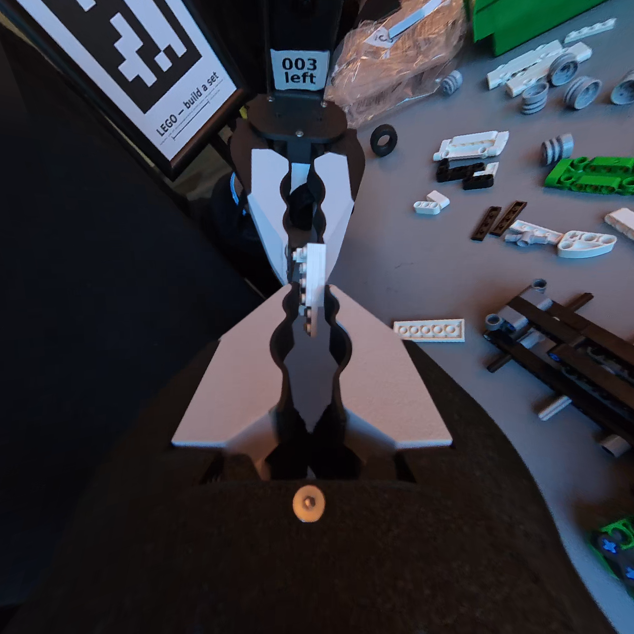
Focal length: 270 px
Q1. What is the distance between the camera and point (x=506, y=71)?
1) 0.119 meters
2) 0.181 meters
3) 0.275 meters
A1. 3) 0.275 meters

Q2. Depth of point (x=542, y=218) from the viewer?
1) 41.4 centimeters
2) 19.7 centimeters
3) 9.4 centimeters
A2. 2) 19.7 centimeters

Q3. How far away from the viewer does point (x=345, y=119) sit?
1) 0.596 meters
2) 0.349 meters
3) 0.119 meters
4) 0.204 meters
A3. 4) 0.204 meters

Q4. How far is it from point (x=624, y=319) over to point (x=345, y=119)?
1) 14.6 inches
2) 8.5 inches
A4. 2) 8.5 inches

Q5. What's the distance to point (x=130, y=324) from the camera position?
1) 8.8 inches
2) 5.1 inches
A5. 1) 8.8 inches

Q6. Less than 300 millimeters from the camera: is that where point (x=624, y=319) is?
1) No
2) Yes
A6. 2) Yes

